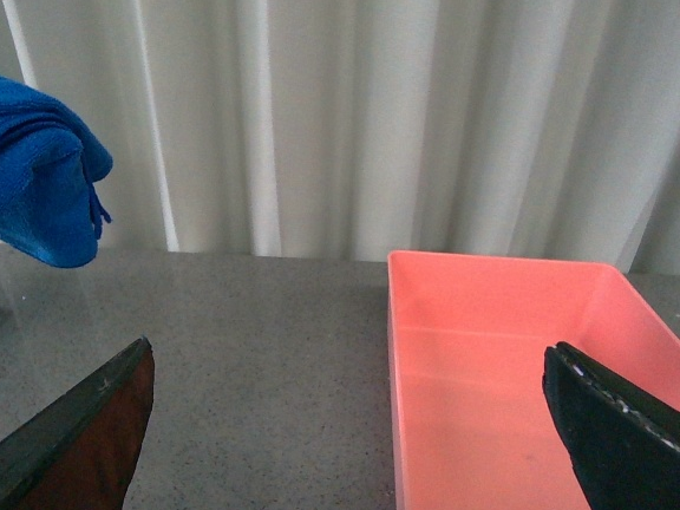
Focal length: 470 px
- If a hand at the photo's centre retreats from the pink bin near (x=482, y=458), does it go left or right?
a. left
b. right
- a
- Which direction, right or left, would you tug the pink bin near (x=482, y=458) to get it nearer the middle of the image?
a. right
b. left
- b
